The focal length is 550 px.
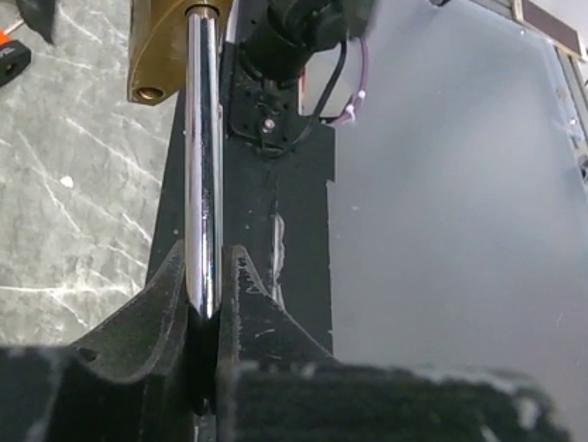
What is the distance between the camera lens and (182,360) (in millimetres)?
75

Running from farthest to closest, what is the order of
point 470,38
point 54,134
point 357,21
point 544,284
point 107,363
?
point 470,38 → point 544,284 → point 54,134 → point 357,21 → point 107,363

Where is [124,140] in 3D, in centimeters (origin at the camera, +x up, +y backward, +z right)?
(6.7, -44.4, -14.0)

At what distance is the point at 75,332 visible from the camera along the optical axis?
0.36 m

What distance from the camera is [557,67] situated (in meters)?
0.86

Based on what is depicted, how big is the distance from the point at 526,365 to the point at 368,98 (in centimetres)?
30.9

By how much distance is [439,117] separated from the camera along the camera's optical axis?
2.158 feet

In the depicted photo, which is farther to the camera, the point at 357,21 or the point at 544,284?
the point at 544,284

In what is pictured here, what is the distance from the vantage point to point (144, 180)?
0.44 m

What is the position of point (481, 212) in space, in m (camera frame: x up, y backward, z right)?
(0.010, -0.618, 0.201)

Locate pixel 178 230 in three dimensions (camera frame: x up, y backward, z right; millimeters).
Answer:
(-8, -430, -91)

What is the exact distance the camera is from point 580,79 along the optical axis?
88.1 centimetres

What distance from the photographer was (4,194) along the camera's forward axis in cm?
37.7

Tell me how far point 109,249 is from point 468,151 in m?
0.44

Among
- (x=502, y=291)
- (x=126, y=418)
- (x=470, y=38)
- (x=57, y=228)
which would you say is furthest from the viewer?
(x=470, y=38)

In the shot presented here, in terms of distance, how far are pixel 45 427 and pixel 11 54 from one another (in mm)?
444

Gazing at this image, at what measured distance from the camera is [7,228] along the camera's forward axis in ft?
1.21

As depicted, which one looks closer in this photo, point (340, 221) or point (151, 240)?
point (151, 240)

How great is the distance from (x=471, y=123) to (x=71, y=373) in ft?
2.30

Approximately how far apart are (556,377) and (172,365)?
0.57 m

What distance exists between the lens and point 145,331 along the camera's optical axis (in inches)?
3.41

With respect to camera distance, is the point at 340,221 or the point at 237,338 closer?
the point at 237,338

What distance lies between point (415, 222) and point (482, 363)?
0.466ft
